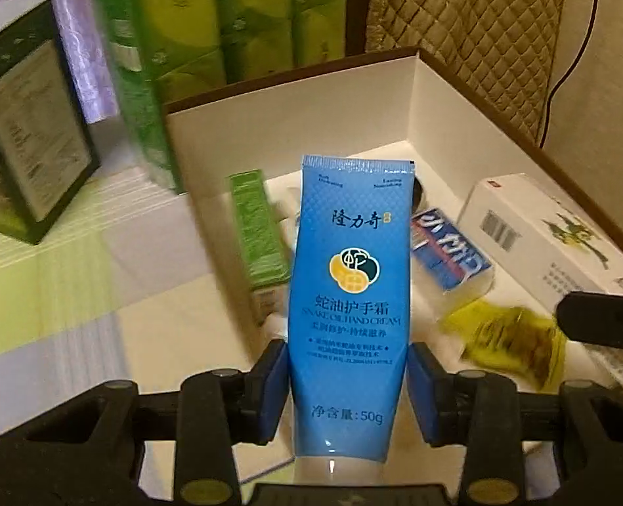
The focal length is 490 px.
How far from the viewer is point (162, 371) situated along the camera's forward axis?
1.178 feet

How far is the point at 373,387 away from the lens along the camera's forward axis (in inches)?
6.01

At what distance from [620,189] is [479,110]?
54.8 cm

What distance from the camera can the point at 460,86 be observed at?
15.80 inches

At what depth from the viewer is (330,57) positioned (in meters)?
0.522

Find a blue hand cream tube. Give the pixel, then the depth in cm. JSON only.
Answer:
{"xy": [348, 304], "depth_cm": 16.5}

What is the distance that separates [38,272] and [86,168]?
130 mm

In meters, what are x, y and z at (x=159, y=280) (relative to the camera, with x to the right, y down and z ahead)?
(-0.132, 0.024, 0.412)

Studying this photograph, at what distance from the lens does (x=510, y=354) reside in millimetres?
336

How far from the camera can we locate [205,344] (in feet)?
1.226

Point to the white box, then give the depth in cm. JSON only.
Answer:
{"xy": [298, 113], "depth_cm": 43.5}

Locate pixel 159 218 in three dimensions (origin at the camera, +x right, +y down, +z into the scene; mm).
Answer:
(-146, -32, 457)

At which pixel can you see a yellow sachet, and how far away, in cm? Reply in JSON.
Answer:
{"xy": [511, 343], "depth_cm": 34.2}

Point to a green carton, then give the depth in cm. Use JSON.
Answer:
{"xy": [255, 238], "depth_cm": 36.4}

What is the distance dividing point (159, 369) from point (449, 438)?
0.985 feet

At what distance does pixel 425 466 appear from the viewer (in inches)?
12.03

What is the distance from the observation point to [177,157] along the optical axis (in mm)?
337

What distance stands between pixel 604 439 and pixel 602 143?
33.65 inches

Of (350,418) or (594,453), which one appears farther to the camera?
(350,418)

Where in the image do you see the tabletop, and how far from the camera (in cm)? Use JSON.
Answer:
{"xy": [35, 317], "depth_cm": 38.6}

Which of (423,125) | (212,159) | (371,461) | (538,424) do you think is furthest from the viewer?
(423,125)

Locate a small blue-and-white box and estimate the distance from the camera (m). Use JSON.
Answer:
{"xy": [452, 254], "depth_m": 0.380}

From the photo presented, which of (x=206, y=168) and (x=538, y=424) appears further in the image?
(x=206, y=168)
